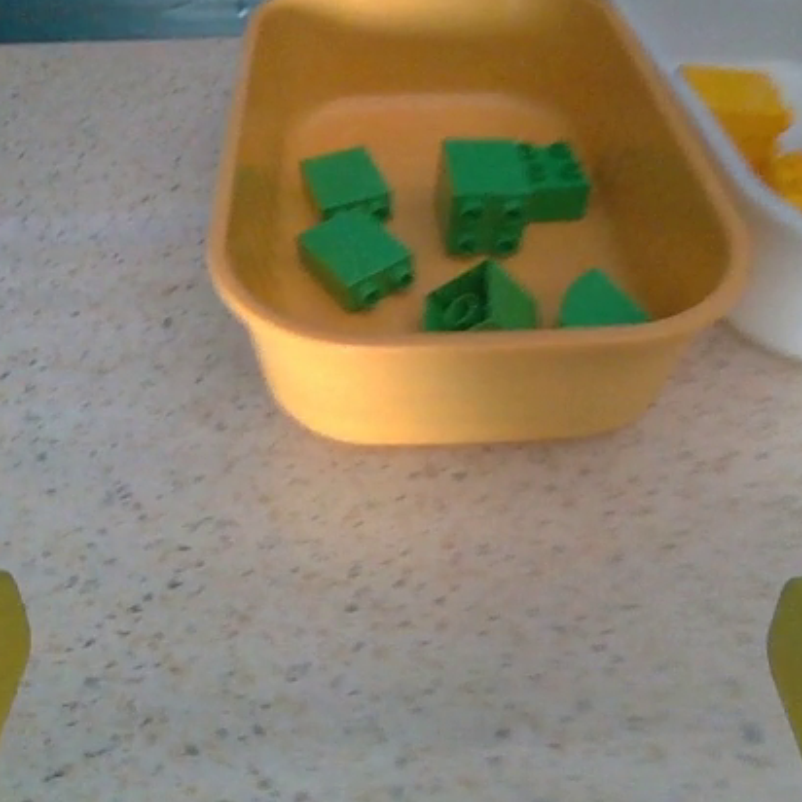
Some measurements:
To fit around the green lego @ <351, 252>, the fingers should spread 3.3 cm.
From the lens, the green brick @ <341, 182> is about 33.0 cm away.
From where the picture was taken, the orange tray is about 38.5 cm away.
